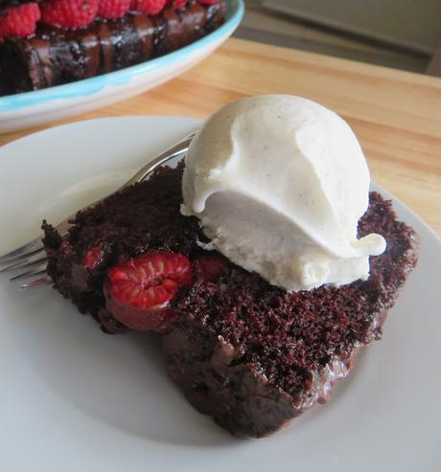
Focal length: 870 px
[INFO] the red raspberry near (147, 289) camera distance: 24 centimetres
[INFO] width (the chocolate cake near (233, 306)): 8 centimetres
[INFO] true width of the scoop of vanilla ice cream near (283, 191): 5 centimetres
